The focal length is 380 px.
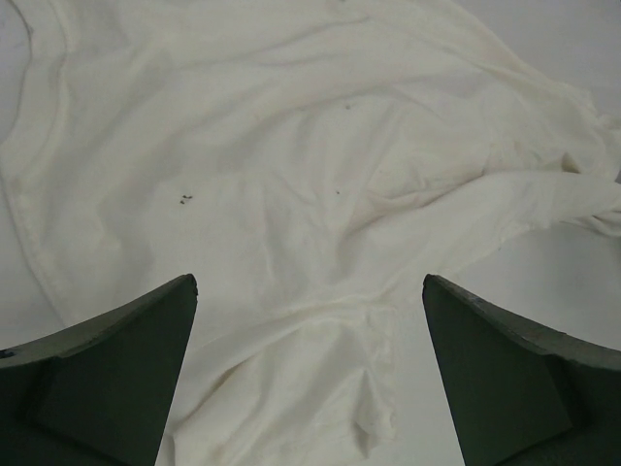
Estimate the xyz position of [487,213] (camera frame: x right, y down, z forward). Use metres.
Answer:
(0.184, -0.027, 0.398)

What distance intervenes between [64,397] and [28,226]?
22.1cm

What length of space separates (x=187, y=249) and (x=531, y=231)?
36.7 cm

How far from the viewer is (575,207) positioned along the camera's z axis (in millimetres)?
460

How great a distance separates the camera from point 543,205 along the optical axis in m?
0.438

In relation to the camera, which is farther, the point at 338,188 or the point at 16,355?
the point at 338,188

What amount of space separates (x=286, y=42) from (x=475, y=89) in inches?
9.13

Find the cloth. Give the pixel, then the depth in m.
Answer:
(290,175), 0.317 m

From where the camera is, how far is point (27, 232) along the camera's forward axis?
9.46 inches

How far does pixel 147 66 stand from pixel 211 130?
0.067m

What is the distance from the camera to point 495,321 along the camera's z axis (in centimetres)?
9.5

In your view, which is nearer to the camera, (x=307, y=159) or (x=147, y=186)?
(x=147, y=186)

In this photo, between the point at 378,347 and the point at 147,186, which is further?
the point at 378,347

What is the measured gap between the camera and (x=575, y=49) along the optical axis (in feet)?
1.801

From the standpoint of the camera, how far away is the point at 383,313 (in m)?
0.330

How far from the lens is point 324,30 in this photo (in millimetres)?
366

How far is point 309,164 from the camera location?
326mm

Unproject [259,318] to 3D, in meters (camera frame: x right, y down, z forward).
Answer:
(-0.040, 0.060, 0.287)
